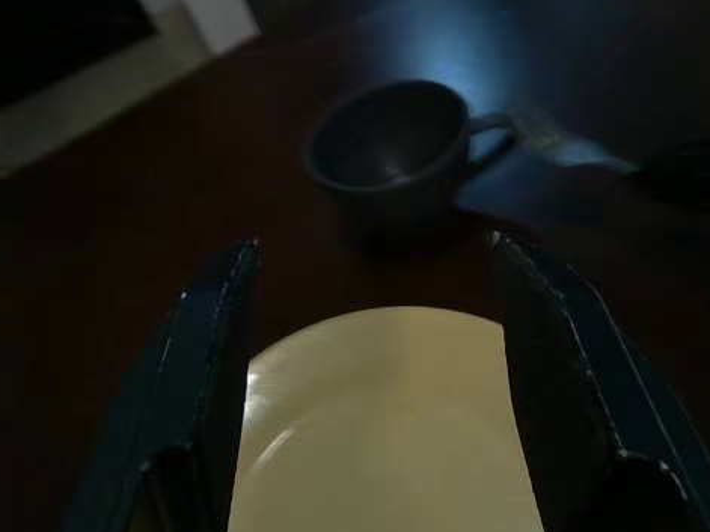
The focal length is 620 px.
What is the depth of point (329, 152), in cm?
36.0
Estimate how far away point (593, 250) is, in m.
0.313
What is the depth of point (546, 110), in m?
0.394
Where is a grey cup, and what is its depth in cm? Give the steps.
Location: (392, 143)
Edge pixels: (342, 204), (458, 93)
Size in pixels = √((458 − 342)² + (204 − 93)²) = 161 px
Actual size ≈ 8.9 cm
Depth = focal length × actual size ÷ size in pixels = 620 × 8.9 ÷ 161 = 34.3 cm
